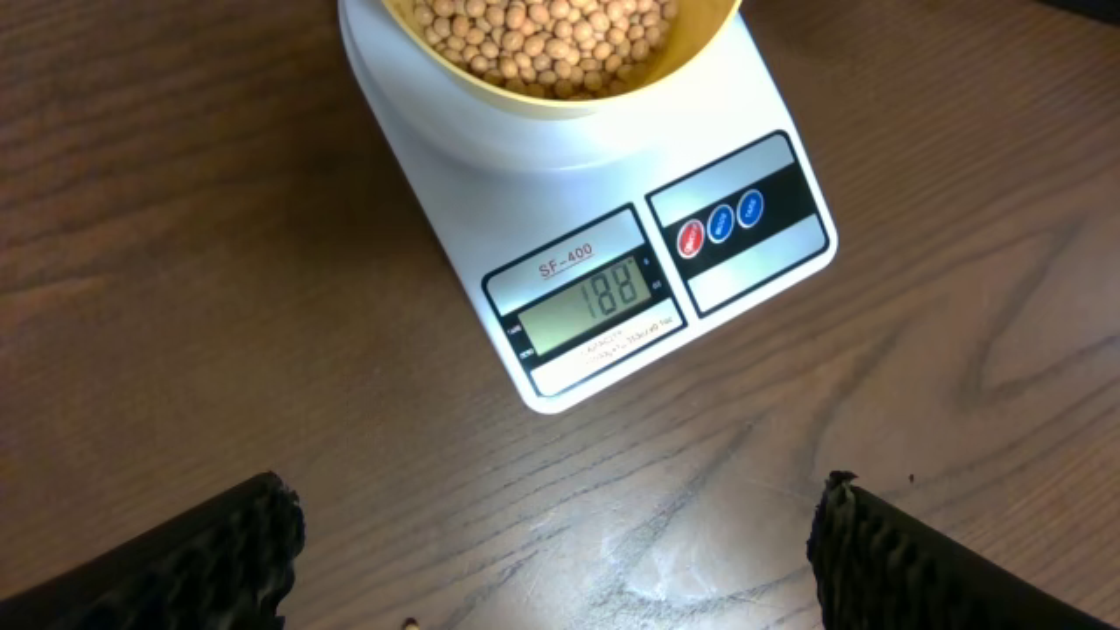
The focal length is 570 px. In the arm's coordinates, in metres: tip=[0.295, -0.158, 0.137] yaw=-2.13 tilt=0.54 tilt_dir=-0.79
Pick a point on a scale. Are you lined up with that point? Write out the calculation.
Scale: pixel (632, 219)
Where the gripper would land: (514, 420)
Offset right in the picture ≈ 0.044 m
Offset up in the picture ≈ 0.081 m
Picture right, in the arm's axes = (cos(yaw), sin(yaw)) = (cos(-2.13), sin(-2.13)) = (-0.531, -0.848)
Picture up, in the arm's axes = (-sin(yaw), cos(yaw)) = (0.848, -0.531)
Move = offset right * picture right + offset up * picture up = 0.044 * (-0.531, -0.848) + 0.081 * (0.848, -0.531) = (0.045, -0.080) m
New position = tip + move = (0.295, -0.158) + (0.045, -0.080) = (0.340, -0.238) m
Distance to move = sqrt(0.045^2 + (-0.080)^2) = 0.092 m
Lined up (within 0.02 m)? 0.092 >= 0.02, so no
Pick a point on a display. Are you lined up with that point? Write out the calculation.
Display: pixel (613, 289)
Where the gripper would land: (514, 420)
Offset right in the picture ≈ 0.038 m
Offset up in the picture ≈ 0.053 m
Picture right, in the arm's axes = (cos(yaw), sin(yaw)) = (cos(-2.13), sin(-2.13)) = (-0.531, -0.848)
Picture up, in the arm's axes = (-sin(yaw), cos(yaw)) = (0.848, -0.531)
Move = offset right * picture right + offset up * picture up = 0.038 * (-0.531, -0.848) + 0.053 * (0.848, -0.531) = (0.025, -0.060) m
New position = tip + move = (0.295, -0.158) + (0.025, -0.060) = (0.320, -0.218) m
Distance to move = sqrt(0.025^2 + (-0.060)^2) = 0.065 m
Lined up (within 0.02 m)? 0.065 >= 0.02, so no
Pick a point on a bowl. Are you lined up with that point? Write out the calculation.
Bowl: pixel (543, 107)
Where the gripper would land: (514, 420)
Offset right in the picture ≈ 0.003 m
Offset up in the picture ≈ 0.100 m
Picture right, in the arm's axes = (cos(yaw), sin(yaw)) = (cos(-2.13), sin(-2.13)) = (-0.531, -0.848)
Picture up, in the arm's axes = (-sin(yaw), cos(yaw)) = (0.848, -0.531)
Move = offset right * picture right + offset up * picture up = 0.003 * (-0.531, -0.848) + 0.100 * (0.848, -0.531) = (0.083, -0.056) m
New position = tip + move = (0.295, -0.158) + (0.083, -0.056) = (0.378, -0.214) m
Distance to move = sqrt(0.083^2 + (-0.056)^2) = 0.100 m
Lined up (within 0.02 m)? 0.100 >= 0.02, so no
